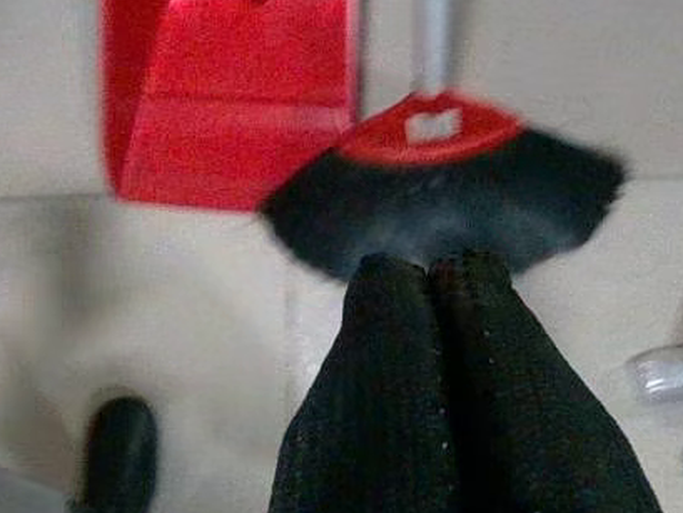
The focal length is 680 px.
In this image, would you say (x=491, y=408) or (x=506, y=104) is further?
(x=506, y=104)

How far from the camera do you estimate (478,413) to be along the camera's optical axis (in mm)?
65

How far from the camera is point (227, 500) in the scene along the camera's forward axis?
0.637 meters

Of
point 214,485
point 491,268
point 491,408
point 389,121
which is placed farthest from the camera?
point 214,485

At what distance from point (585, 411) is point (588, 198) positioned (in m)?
0.534

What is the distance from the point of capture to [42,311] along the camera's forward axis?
674mm

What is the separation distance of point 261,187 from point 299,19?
165 millimetres

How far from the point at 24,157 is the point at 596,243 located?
21.82 inches

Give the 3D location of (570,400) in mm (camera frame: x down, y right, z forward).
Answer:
(14, 22, 65)

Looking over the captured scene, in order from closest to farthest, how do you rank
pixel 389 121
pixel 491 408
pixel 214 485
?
pixel 491 408
pixel 389 121
pixel 214 485

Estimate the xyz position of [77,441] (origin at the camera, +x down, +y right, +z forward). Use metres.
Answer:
(0.176, -0.251, 0.665)

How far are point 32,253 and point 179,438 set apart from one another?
23.3cm

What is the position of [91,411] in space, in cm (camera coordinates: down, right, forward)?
(14.7, -23.8, 66.4)

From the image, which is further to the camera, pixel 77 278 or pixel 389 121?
pixel 77 278

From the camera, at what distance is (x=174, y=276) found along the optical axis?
2.131 feet

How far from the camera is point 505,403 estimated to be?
6.4 centimetres

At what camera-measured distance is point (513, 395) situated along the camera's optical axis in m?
0.065

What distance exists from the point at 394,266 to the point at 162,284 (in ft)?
1.948

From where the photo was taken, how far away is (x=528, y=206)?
56.1cm

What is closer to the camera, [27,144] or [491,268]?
[491,268]

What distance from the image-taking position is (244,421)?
636mm

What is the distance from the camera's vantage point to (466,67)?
59.6cm
